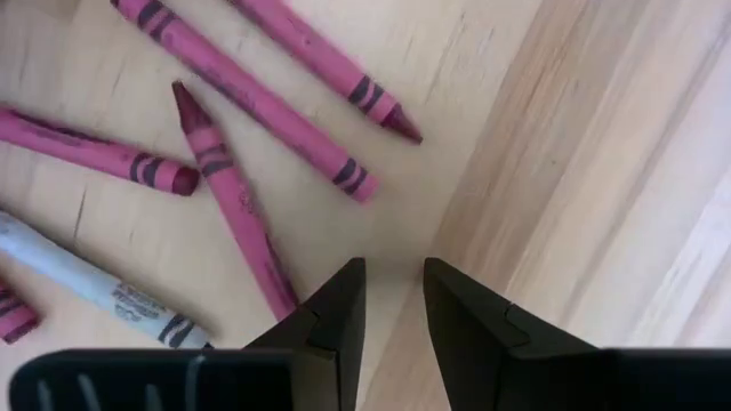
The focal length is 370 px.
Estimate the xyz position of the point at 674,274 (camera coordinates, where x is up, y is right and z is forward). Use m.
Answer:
(-0.021, 0.100, 0.117)

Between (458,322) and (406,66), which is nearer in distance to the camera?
(458,322)

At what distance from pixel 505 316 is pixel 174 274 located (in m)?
0.090

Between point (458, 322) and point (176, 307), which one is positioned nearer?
point (458, 322)

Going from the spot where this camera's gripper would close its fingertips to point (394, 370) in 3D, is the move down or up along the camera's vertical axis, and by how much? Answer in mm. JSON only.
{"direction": "down", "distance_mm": 33}

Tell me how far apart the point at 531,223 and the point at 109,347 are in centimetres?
13.4

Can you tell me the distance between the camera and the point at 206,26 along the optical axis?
0.095 metres

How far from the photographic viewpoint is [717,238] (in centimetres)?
11.6

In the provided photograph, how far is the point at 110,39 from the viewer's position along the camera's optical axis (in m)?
0.094

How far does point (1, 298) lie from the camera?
10.1cm

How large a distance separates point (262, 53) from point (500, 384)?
9.3 cm

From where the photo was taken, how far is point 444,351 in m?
0.087

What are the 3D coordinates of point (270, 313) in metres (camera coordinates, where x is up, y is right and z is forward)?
(-0.032, -0.029, 0.111)

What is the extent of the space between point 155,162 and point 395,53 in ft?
0.229

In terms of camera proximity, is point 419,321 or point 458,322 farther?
point 419,321

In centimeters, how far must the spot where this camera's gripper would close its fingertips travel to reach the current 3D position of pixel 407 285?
0.6

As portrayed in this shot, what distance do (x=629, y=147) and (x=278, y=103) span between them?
102 millimetres

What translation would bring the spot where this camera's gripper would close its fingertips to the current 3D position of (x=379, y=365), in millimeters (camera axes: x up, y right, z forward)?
(-31, -6, 8)

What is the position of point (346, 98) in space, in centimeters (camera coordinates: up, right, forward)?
(3.0, -0.5, 10.1)

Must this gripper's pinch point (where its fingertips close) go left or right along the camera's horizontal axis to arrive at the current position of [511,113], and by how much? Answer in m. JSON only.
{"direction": "right", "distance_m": 0.031}

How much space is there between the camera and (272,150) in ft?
0.335

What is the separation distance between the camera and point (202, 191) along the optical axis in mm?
103

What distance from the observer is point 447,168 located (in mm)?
106

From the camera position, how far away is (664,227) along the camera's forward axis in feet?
0.374

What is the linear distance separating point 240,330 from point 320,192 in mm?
49
